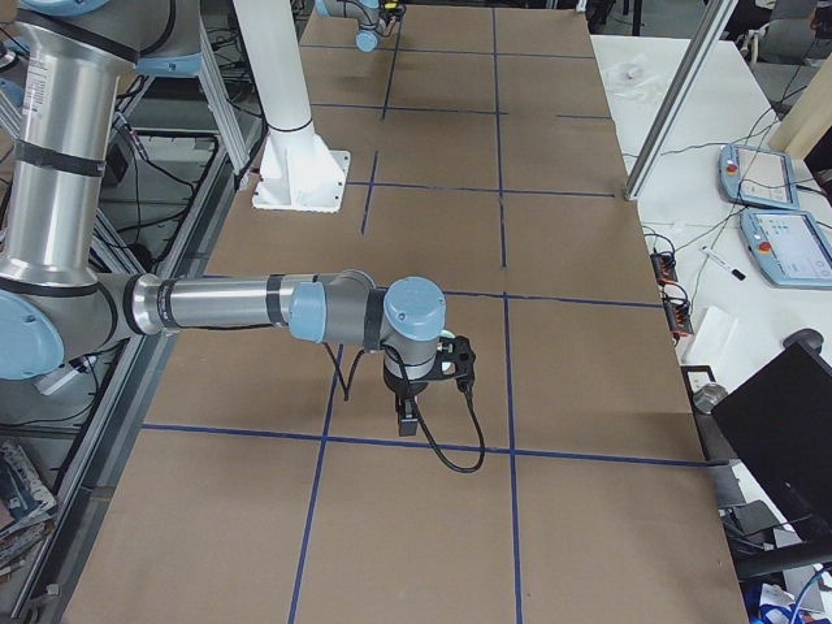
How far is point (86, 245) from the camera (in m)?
0.611
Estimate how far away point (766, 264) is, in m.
1.399
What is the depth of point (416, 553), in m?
0.898
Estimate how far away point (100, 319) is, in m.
0.661
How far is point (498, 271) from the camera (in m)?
1.292
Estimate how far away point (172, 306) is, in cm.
71.4
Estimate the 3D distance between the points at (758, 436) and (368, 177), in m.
1.184
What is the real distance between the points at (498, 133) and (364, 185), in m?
0.512
